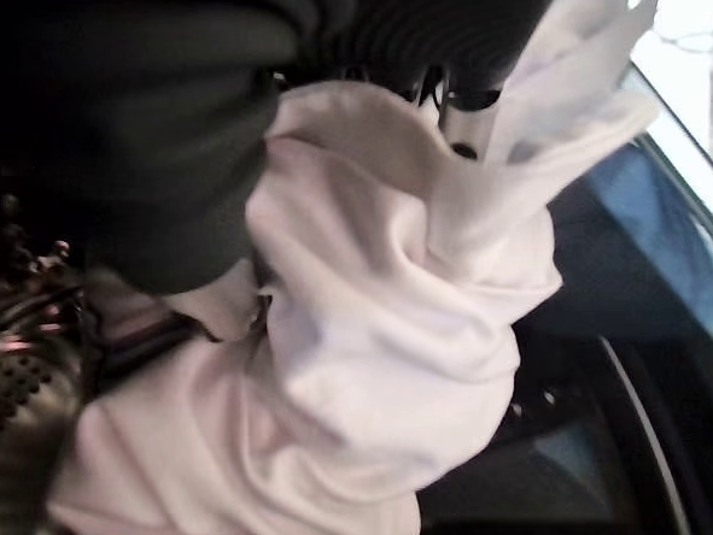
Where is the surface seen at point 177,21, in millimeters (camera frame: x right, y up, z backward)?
(-20, 28, -43)

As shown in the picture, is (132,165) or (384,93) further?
(384,93)

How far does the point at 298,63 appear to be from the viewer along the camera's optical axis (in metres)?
0.07

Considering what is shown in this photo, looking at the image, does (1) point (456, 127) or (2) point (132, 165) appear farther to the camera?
(1) point (456, 127)

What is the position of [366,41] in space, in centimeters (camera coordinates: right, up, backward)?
(0.2, 3.9, -6.7)

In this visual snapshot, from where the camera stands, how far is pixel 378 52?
2.73 inches

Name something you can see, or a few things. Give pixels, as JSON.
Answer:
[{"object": "white garment", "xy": [391, 335]}]

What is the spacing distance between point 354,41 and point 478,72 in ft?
0.09

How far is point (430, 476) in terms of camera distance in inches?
4.43

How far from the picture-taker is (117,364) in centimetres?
11.1

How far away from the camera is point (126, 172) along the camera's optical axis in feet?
0.18

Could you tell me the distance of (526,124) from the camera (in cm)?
10.9

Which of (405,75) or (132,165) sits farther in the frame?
(405,75)

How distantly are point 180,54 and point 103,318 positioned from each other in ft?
0.32

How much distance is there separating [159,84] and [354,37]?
34 millimetres

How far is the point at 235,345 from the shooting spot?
10.2cm

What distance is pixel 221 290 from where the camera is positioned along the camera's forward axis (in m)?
0.09

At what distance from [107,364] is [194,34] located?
0.10 metres
